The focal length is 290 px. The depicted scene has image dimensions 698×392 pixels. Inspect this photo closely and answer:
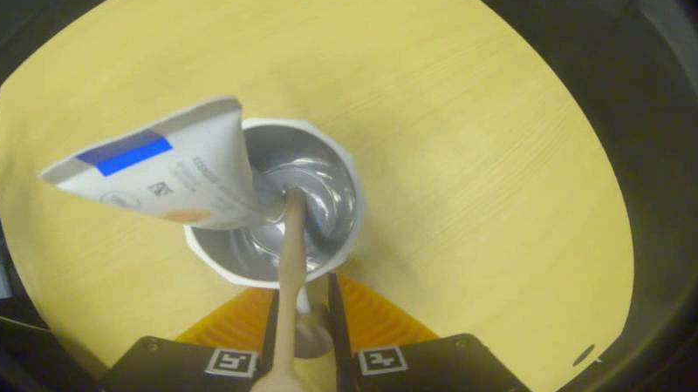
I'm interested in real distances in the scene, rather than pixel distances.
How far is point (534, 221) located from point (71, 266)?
0.48 m

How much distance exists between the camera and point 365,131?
0.769 feet

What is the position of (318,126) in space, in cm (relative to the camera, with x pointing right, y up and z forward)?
(-2.3, 6.5, 23.0)

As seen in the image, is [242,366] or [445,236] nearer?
[242,366]

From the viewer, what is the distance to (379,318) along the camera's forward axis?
0.11 meters

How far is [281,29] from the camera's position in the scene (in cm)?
23.9

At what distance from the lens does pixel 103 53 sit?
0.670 feet

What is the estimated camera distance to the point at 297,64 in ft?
0.77

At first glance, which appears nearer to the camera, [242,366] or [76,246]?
[242,366]

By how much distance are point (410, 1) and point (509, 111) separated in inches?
7.34

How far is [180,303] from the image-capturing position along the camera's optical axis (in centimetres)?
19.2

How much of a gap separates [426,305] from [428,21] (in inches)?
13.06

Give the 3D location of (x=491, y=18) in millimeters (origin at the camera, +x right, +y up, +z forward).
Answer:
(209, 261, 284)

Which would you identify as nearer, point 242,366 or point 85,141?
point 242,366

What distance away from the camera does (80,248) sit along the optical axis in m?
0.18

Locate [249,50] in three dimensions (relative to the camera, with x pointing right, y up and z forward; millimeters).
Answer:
(-89, 158, 231)

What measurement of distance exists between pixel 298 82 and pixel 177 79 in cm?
11.9

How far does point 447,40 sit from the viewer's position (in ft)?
0.86

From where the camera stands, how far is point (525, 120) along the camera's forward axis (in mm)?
263

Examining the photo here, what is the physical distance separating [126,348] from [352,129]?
32.4 centimetres

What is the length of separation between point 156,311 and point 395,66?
0.34m
